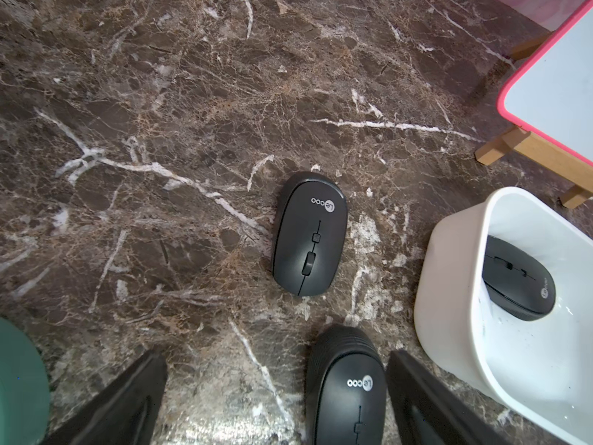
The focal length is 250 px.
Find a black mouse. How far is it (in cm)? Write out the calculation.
Position in the image: (312, 212)
Edges: (299, 295), (318, 174)
Size in the image = sqrt((318 - 299)**2 + (295 - 174)**2) = 122 px
True size ~ 9.2 cm
Depth = focal length * true size / size in the image = 250 * 9.2 / 122 = 18.9 cm
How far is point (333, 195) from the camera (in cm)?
20.1
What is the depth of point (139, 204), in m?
0.185
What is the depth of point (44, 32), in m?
0.192
